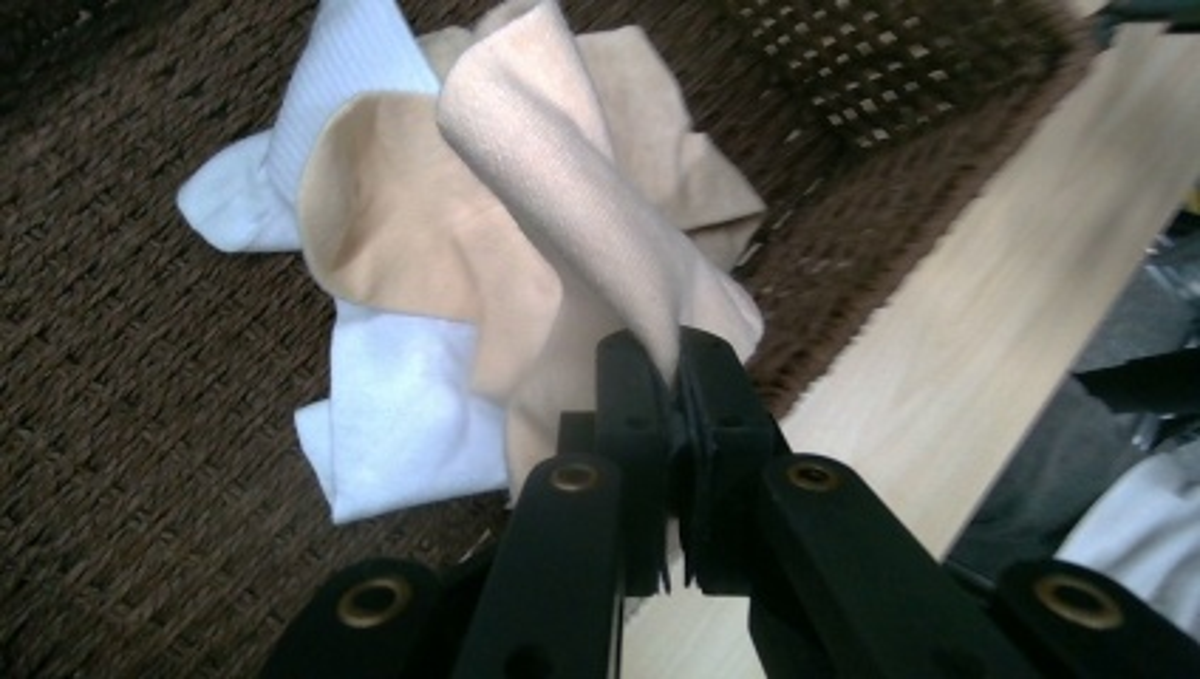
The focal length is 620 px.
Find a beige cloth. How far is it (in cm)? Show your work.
Location: (397, 267)
Opposite edges: (420, 313), (690, 125)
Size in the image = √((690 − 420)² + (313 − 125)²) = 329 px
Real size ≈ 13.0 cm
Distance = focal length × real size ÷ size in the image = 620 × 13.0 ÷ 329 = 24.5 cm
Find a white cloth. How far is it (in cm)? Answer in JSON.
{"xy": [1136, 538], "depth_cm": 38.5}
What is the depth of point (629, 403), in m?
0.085
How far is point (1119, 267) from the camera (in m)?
0.348
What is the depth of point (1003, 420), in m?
0.322
